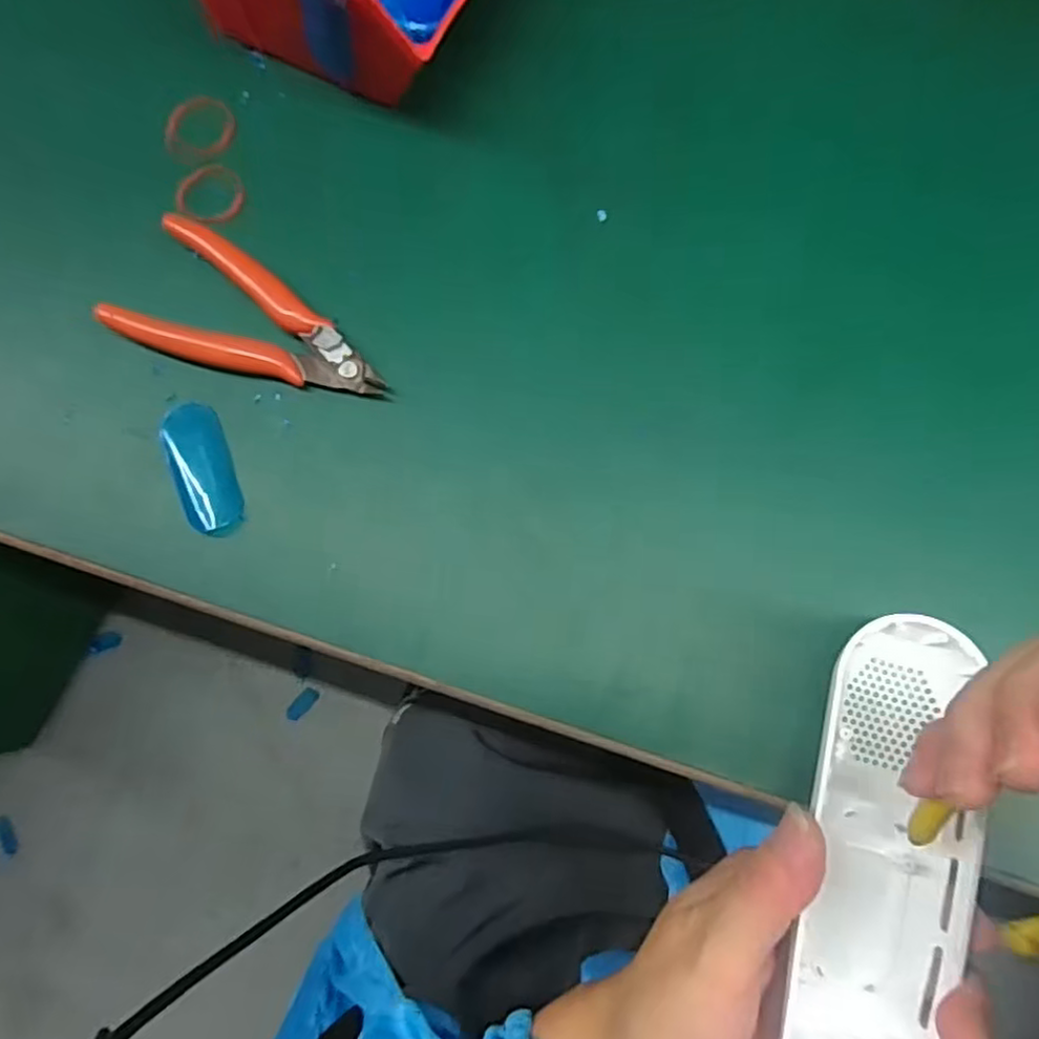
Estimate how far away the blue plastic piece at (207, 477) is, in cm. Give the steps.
Edge pixels: (182, 404), (223, 535)
Actual size ≈ 5.7 cm
Size in the image = √((223 - 182)² + (535 - 404)²) = 137 px
Focal length ≈ 660 px
Depth = focal length × actual size / size in the image = 660 × 5.7 / 137 = 27.5 cm
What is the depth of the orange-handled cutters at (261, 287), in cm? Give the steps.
Edge pixels: (162, 227), (372, 368)
Actual size ≈ 10.5 cm
Size in the image = √((372 - 162)² + (368 - 227)²) = 253 px
Depth = focal length × actual size / size in the image = 660 × 10.5 / 253 = 27.4 cm
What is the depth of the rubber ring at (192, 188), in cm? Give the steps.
Edge pixels: (174, 194), (245, 194)
Actual size ≈ 3.1 cm
Size in the image = 245 - 174 = 71 px
Depth = focal length × actual size / size in the image = 660 × 3.1 / 71 = 28.8 cm
